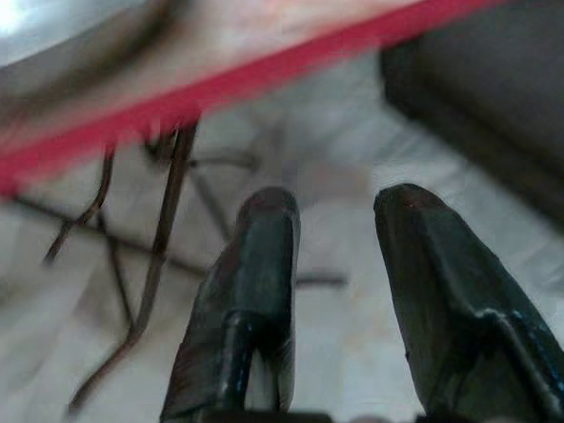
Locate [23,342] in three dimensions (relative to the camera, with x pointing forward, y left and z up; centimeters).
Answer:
(86.5, 58.9, -29.8)

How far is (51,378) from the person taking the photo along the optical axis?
84.8 centimetres

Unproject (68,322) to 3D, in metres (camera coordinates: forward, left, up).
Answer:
(0.881, 0.496, -0.258)

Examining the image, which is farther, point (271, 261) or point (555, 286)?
point (555, 286)

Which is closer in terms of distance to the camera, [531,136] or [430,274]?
[430,274]

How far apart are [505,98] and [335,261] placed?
50.4cm

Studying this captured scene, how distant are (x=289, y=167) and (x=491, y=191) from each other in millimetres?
483

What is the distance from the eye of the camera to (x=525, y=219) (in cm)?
87.3

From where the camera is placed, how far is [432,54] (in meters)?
0.80

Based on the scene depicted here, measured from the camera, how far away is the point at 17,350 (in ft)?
2.81

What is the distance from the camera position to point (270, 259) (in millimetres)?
64

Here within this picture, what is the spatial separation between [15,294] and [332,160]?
82.6 cm

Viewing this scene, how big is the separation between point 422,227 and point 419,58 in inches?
33.88

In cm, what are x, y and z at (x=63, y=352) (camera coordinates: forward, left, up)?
(85.7, 49.3, -31.7)

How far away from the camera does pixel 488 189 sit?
896mm

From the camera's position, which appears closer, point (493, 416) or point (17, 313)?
point (493, 416)

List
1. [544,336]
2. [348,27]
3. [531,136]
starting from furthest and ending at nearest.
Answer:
[531,136], [348,27], [544,336]

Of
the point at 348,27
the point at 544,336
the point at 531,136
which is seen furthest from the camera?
the point at 531,136

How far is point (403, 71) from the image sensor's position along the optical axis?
32.82 inches

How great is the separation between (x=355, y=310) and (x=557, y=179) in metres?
0.51

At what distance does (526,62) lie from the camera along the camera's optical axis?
77.7cm

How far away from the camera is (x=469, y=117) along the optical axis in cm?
82.5

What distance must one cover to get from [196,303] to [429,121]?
0.88m
